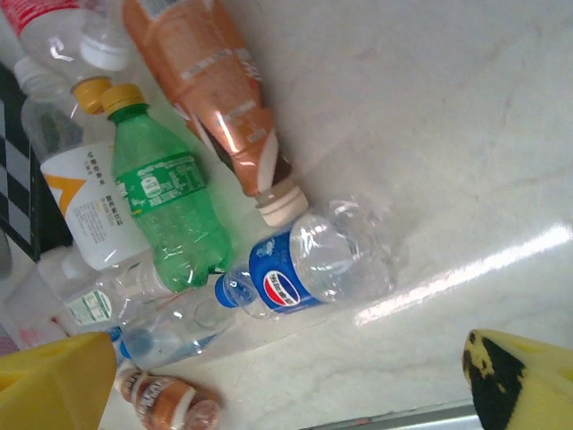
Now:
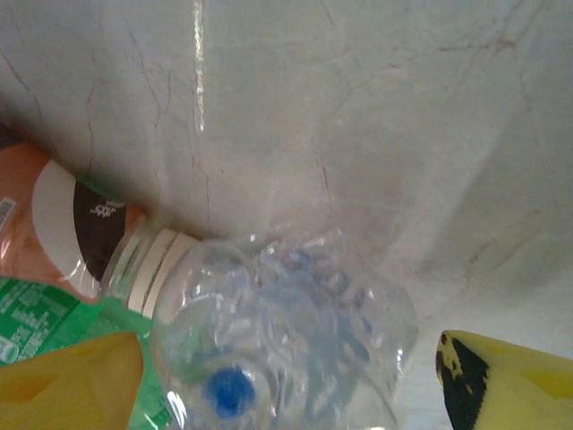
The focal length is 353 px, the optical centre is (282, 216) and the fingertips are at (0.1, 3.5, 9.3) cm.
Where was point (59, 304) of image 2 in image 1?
[191, 183]
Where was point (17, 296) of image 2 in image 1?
[176, 165]
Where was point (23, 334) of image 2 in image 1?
[168, 186]
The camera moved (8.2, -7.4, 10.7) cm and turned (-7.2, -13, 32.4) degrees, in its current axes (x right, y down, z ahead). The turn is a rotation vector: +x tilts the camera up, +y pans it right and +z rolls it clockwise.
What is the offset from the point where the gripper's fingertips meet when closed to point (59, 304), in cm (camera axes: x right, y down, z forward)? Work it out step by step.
Match in image 1: (191, 183)
Lens distortion: small
Corrected for the turn = (191, 183) rotated by (7.2, 13, -32.4) degrees = (253, 173)
Parallax in x = 253 - 59 = 194 px
Pixels from centre = 253 - 282 = -29 px
Depth = (focal length * move right - pixels from centre * move ahead) / parallax = (353 * 8.2 - (-29) * 10.7) / 194 = (2894.6 - (-310.3)) / 194 = 3204.9 / 194 = 16.5 cm
Right of the camera = (x - centre x) * depth / focal length = (59 - 282) * 16.5 / 353 = -10.4 cm
Down from the camera = (y - centre y) * depth / focal length = (304 - 216) * 16.5 / 353 = 4.1 cm
Offset = (right, down, depth) - fingertips = (-10.4, 4.1, 16.5) - (0.1, 3.5, 9.3) = (-10.5, 0.6, 7.2) cm
Is that point where the fingertips would close? no
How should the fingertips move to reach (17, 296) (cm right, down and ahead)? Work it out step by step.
Match in image 1: (176, 165)
Lens distortion: small
Corrected for the turn = (176, 165) rotated by (7.2, 13, -32.4) degrees = (232, 166)
Parallax in x = 232 - 17 = 215 px
Pixels from centre = 232 - 282 = -50 px
Depth = (focal length * move right - pixels from centre * move ahead) / parallax = (353 * 8.2 - (-50) * 10.7) / 215 = (2894.6 - (-535)) / 215 = 3429.6 / 215 = 16.0 cm
Right of the camera ≈ -12.2 cm
Down from the camera ≈ 3.7 cm
Offset = (right, down, depth) - fingertips = (-12.2, 3.7, 16.0) - (0.1, 3.5, 9.3) = (-12.3, 0.2, 6.7) cm
Is that point where the fingertips would close? no
